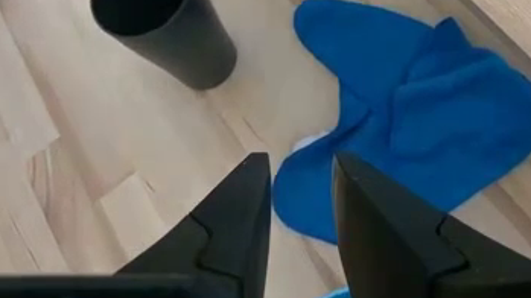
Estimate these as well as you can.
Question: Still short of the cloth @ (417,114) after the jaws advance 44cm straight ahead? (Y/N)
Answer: N.

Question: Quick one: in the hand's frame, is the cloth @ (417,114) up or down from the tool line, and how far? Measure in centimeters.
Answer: down: 9

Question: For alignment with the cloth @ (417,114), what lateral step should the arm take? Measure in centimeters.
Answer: right: 11

